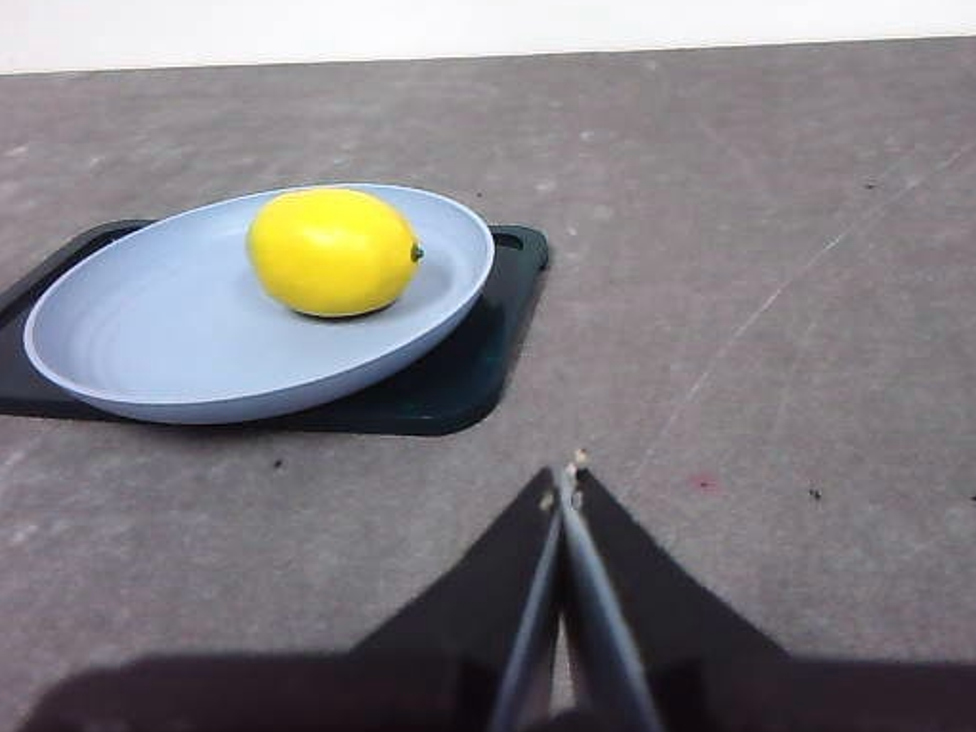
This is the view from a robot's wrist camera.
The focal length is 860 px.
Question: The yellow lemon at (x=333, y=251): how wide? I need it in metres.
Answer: 0.073 m

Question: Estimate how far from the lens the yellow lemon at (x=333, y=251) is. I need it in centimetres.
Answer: 36.0 cm

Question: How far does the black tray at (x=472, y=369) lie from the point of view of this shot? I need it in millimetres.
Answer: 361 mm

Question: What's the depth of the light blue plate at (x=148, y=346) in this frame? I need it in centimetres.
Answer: 38.3 cm

